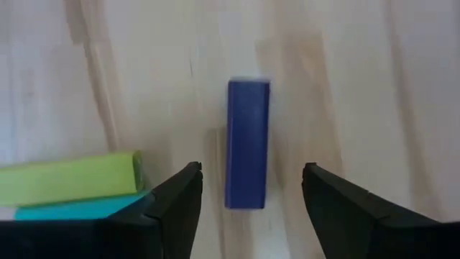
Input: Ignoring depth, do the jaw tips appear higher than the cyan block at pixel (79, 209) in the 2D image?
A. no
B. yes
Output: B
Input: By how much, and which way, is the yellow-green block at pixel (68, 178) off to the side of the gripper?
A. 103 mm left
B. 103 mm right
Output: A
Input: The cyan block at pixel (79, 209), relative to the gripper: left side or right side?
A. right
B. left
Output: B
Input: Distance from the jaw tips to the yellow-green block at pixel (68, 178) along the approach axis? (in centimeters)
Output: 1.7 cm
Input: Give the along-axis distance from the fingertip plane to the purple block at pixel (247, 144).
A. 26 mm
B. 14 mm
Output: A
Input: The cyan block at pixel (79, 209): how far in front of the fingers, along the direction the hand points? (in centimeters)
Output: 1.1 cm
